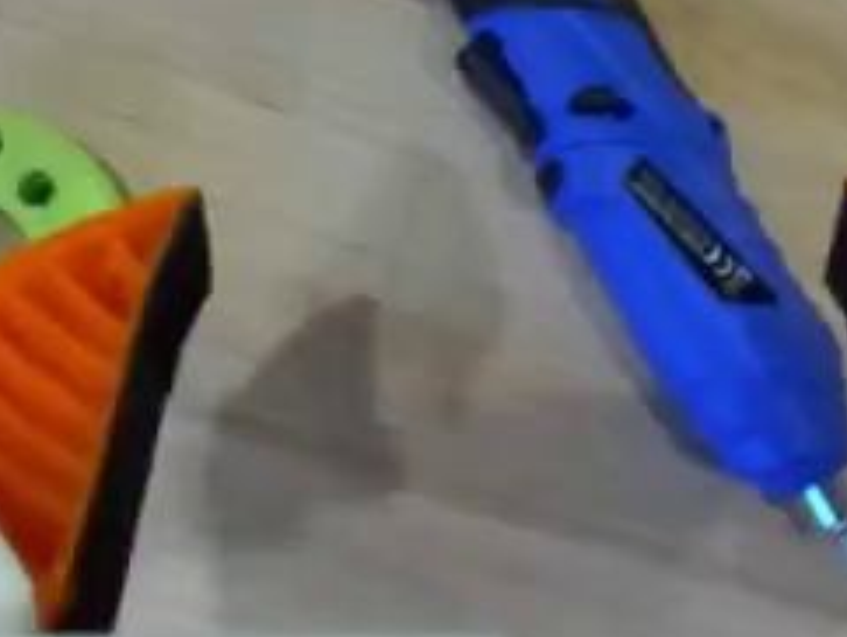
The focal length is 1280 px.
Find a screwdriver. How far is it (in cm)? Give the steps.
Position in the image: (638, 222)
Edges: (565, 233), (728, 138)
Apparent size = sqrt((728 - 565)^2 + (233 - 138)^2) = 189 px
Actual size ≈ 5.3 cm
Distance = focal length * actual size / apparent size = 1280 * 5.3 / 189 = 35.9 cm
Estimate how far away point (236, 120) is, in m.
0.371
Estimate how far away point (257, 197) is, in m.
0.367
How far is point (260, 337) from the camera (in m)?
0.358
